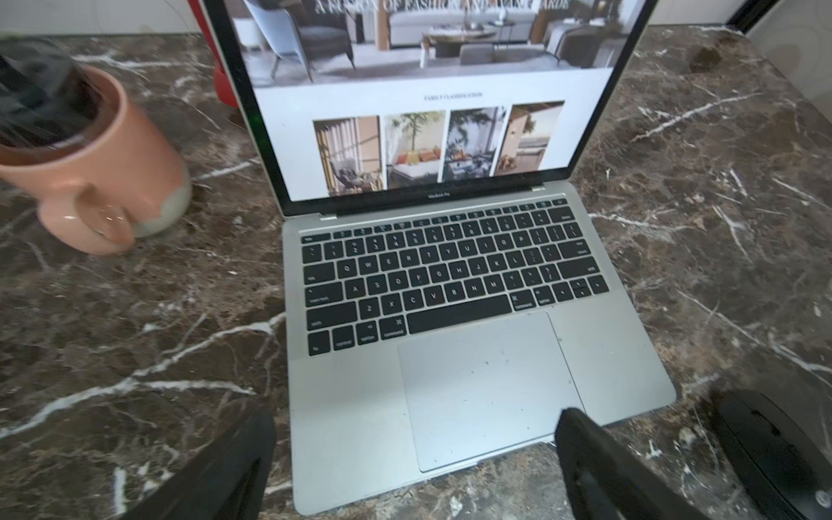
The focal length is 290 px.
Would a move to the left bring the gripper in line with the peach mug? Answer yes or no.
yes
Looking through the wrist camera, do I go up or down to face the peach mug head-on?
up
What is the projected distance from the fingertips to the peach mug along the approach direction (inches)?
5.4
